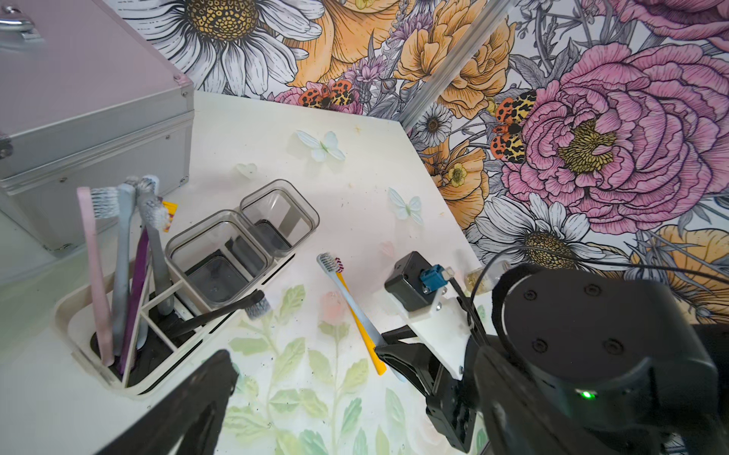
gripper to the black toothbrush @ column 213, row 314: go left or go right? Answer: Left, that's it.
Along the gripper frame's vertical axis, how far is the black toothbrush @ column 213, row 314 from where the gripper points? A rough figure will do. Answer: Shift 76mm down.
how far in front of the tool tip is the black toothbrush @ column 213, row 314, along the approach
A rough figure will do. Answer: Approx. 97mm.
